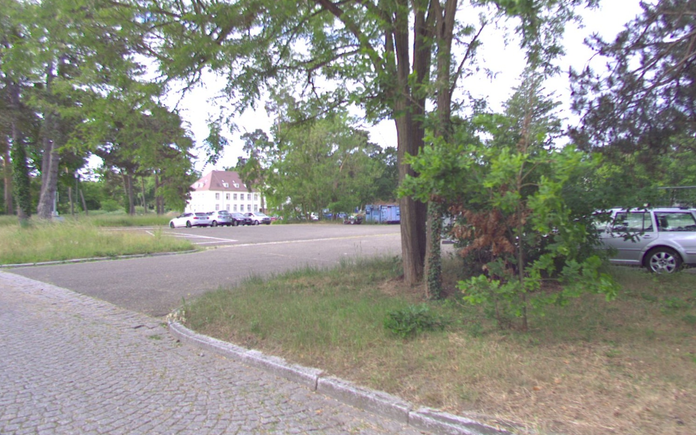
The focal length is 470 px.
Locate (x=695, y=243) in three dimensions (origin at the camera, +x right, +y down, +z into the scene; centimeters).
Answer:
(691, 49, 919)

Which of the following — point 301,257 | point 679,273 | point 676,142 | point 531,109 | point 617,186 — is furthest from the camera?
point 301,257

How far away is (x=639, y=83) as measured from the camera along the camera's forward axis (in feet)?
22.8

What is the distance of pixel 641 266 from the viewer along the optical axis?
32.4 feet

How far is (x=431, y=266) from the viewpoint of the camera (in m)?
6.72

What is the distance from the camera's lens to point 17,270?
13.3 meters

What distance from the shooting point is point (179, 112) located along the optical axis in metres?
7.41

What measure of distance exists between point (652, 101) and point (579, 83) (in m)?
1.24

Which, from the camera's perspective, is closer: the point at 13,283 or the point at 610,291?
the point at 610,291

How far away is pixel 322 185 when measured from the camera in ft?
135

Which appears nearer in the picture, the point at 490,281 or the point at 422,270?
the point at 422,270

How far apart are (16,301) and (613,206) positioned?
9967 mm

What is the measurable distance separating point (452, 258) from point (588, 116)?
4.82m

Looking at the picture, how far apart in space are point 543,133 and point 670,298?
15.6 ft

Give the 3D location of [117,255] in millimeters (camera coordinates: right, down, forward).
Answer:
(-7784, 1229, 16028)

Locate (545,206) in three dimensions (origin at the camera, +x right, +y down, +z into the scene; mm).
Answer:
(1729, -101, 4055)

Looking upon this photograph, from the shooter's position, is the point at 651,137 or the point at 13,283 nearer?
the point at 651,137

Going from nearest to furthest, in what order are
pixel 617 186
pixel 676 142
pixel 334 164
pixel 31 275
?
pixel 617 186 < pixel 676 142 < pixel 31 275 < pixel 334 164

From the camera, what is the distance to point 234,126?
638 centimetres

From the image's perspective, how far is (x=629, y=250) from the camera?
980 cm

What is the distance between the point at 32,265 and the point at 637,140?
15.7m

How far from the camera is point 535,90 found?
164 inches

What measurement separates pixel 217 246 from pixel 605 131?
17.7 metres
